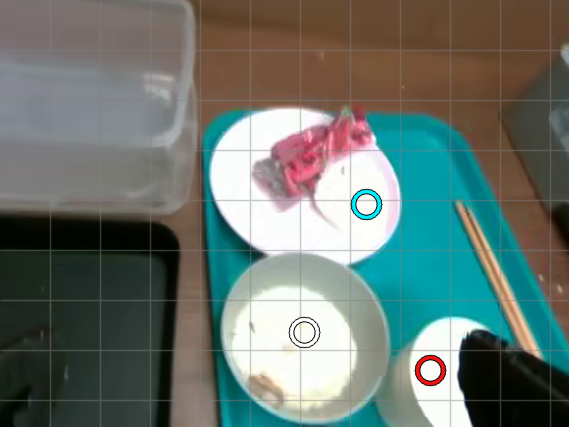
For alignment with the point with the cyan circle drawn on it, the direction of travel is right.
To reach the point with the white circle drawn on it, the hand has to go right.
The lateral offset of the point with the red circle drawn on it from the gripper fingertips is 10 centimetres right.
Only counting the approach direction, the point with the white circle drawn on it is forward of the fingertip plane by 17 centimetres.
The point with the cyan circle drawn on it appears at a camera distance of 41 centimetres.
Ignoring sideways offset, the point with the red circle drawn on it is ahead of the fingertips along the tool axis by 11 centimetres.
